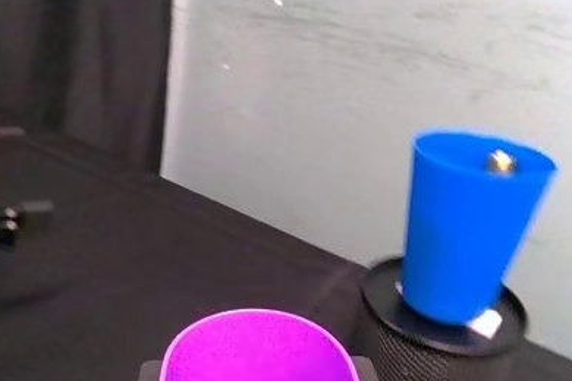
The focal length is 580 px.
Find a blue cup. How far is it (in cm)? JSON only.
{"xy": [470, 211], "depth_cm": 24.9}
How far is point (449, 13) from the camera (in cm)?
70.0
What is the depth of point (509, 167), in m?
0.28
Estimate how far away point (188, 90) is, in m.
1.02
